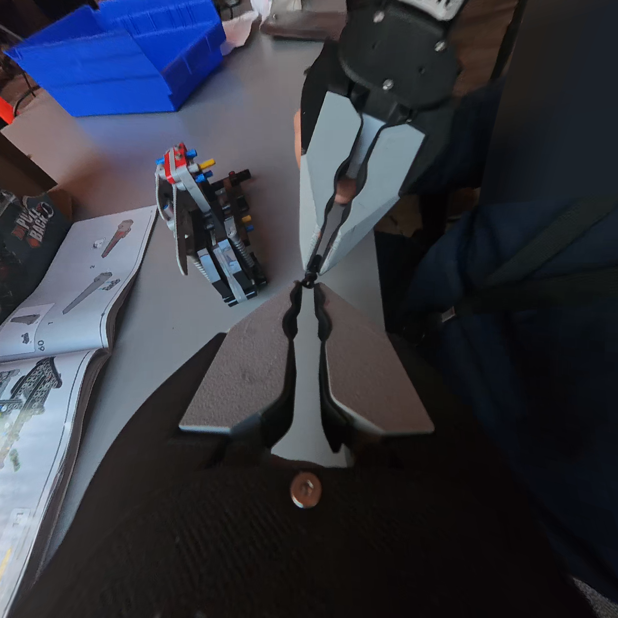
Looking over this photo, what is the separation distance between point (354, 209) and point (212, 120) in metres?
0.396

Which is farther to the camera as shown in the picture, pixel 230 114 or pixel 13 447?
pixel 230 114

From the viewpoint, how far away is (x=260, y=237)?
0.270 meters

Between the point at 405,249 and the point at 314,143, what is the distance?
11.75 inches

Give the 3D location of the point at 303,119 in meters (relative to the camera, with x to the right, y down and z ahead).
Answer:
(-0.003, -0.108, 0.148)

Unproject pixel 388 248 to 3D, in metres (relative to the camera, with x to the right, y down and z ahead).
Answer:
(0.127, -0.095, 0.412)

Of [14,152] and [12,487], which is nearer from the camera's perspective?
[12,487]

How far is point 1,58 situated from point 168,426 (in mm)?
6230

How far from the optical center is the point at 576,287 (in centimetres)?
14.3

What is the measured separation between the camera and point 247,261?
0.670ft

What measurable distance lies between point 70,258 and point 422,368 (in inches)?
15.77

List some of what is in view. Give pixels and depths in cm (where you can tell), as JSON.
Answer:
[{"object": "small black Lego pin", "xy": [309, 280]}, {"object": "open instruction booklet", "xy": [67, 284], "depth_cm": 28.6}, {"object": "part-built Lego model", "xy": [207, 227], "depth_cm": 19.9}, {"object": "blue bin", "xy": [117, 57], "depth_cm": 38.1}, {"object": "grey table", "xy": [217, 117], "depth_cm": 40.9}]

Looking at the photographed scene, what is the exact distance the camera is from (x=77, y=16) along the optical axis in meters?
0.497

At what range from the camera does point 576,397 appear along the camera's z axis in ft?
0.447

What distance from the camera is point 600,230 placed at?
0.136 m

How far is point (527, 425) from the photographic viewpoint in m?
0.155

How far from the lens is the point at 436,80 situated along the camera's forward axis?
0.152 metres

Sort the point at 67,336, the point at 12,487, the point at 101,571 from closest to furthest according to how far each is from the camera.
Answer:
the point at 101,571 < the point at 12,487 < the point at 67,336
